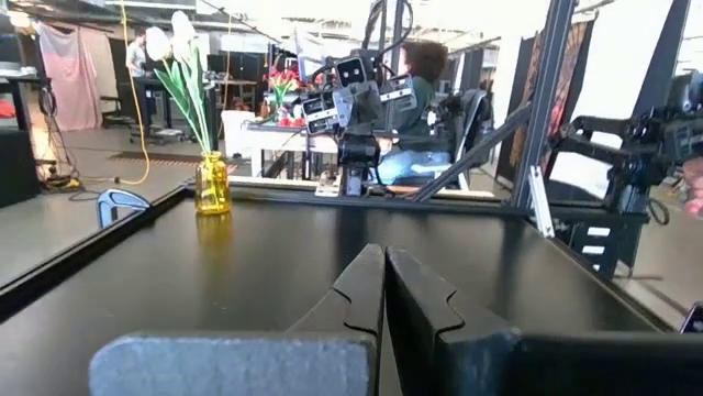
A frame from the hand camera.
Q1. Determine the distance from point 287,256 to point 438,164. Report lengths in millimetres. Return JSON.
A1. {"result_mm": 1746}

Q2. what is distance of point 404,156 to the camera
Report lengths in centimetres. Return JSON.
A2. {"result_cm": 216.2}

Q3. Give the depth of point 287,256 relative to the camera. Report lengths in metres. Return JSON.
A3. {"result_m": 0.524}

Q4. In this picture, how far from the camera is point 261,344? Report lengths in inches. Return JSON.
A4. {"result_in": 1.4}

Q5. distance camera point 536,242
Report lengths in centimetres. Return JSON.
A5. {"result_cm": 63.0}

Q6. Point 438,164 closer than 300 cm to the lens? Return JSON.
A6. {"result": true}

